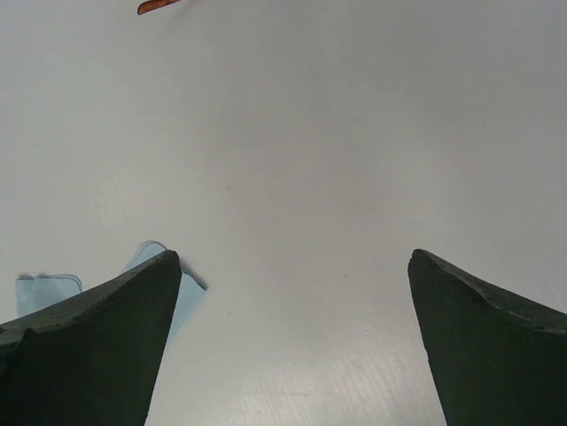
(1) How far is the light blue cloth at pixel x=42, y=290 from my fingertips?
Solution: about 29 centimetres
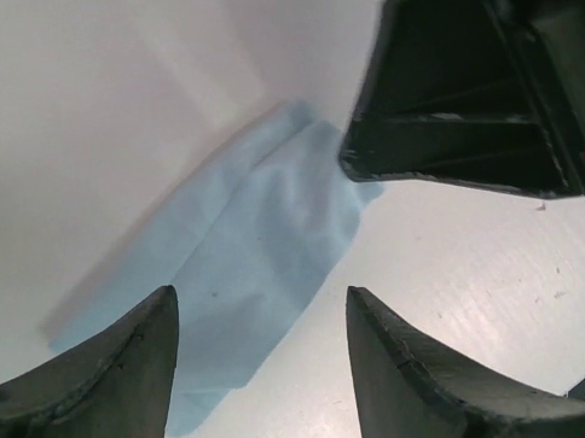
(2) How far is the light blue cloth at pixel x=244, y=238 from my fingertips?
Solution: about 6 centimetres
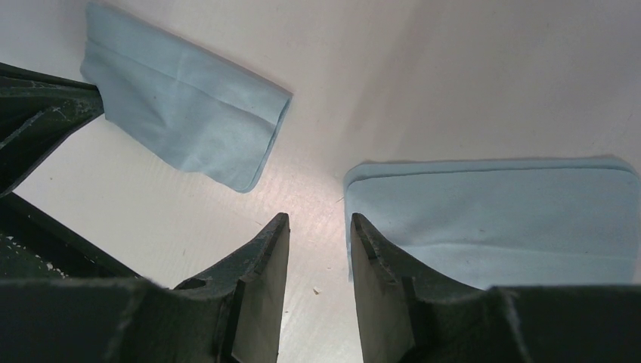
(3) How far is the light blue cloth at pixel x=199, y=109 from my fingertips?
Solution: about 10 centimetres
